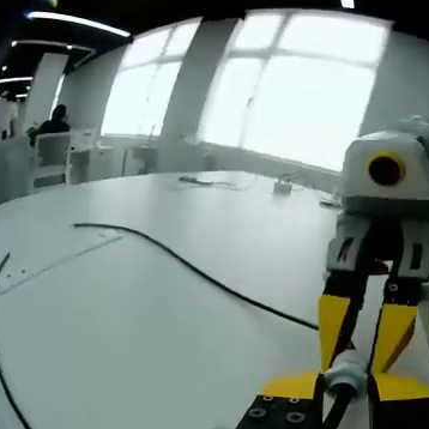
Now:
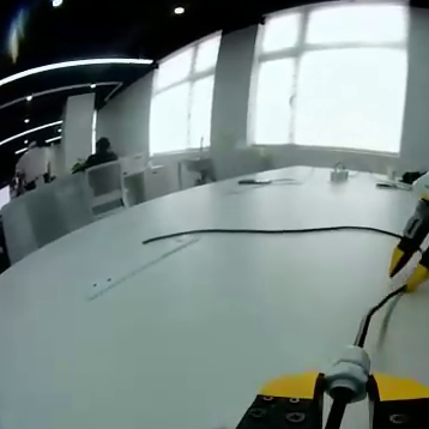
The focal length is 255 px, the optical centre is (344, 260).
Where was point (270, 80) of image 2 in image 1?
[233, 78]
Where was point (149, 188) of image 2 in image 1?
[92, 169]
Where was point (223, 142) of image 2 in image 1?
[173, 133]
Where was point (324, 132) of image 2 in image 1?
[274, 140]
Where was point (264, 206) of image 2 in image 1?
[202, 209]
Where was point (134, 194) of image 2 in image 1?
[77, 173]
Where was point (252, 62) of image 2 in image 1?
[221, 56]
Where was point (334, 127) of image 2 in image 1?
[286, 137]
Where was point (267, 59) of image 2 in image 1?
[237, 56]
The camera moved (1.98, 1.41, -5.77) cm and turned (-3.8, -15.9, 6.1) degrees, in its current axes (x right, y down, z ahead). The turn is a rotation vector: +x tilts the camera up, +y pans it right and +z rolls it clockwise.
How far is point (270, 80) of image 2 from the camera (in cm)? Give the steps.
Same point in image 1: (233, 78)
Lens distortion: too large to triangulate
Depth by eye ~ 227.8 cm
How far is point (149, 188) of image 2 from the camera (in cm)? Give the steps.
Same point in image 1: (92, 169)
Lens distortion: too large to triangulate
Depth by eye ~ 252.4 cm
